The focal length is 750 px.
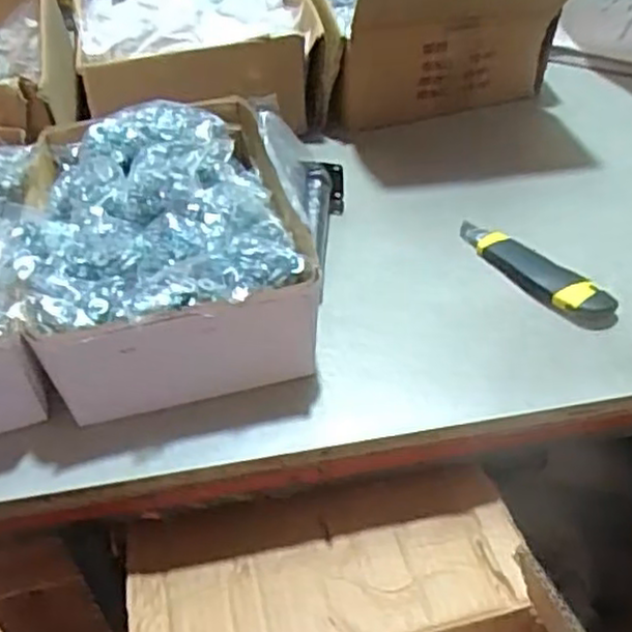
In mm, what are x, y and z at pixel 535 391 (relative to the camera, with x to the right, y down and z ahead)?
(178, 61, 618)

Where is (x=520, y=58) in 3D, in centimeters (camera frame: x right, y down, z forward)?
(22.3, -28.1, 82.3)

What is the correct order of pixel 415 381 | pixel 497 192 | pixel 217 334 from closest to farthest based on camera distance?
pixel 217 334, pixel 415 381, pixel 497 192

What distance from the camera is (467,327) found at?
0.67 m

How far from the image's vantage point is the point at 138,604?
0.59m

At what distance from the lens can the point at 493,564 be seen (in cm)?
60.6

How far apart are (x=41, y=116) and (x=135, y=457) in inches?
14.65

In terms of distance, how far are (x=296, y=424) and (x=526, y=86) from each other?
50.7 centimetres

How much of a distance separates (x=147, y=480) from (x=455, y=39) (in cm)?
54.5

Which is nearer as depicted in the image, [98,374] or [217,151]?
[98,374]

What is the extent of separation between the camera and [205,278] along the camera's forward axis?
22.68 inches

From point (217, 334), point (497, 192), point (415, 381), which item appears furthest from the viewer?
point (497, 192)

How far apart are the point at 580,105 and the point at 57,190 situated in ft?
1.98

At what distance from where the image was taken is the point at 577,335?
65.4 cm

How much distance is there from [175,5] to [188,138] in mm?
297

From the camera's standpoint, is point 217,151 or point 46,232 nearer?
point 46,232

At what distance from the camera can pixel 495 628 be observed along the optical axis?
585 mm

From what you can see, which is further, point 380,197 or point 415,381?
point 380,197

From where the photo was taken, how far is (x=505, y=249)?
721 mm

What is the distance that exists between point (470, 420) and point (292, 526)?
0.17 meters

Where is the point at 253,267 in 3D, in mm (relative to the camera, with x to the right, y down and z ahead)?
(-48, -37, 578)

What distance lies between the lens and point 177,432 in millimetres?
605

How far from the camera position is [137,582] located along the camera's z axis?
0.61 metres
